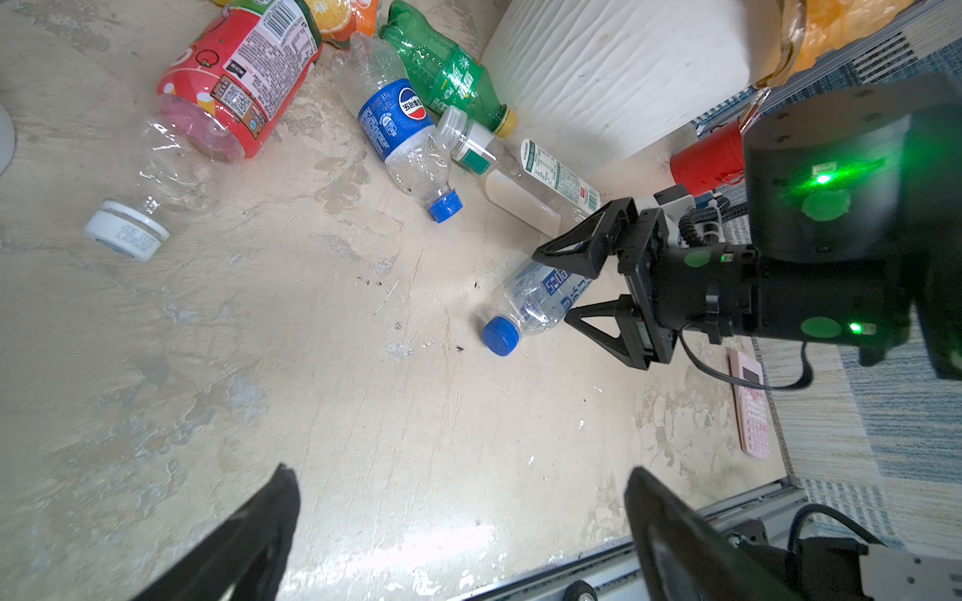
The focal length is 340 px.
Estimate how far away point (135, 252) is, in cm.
18.8
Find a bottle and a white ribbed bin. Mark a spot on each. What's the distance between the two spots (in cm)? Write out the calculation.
Bottle: at (379, 94), depth ≈ 27.7 cm
White ribbed bin: at (606, 71), depth ≈ 30.7 cm
Difference across the image ≈ 20.4 cm
Depth difference = 30.7 - 27.7 = 3.0 cm
Straight-line distance = √(difference across the image² + depth difference²) = √(20.4² + 3.0²) = 20.6 cm
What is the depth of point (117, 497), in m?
0.18
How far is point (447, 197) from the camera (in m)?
0.31
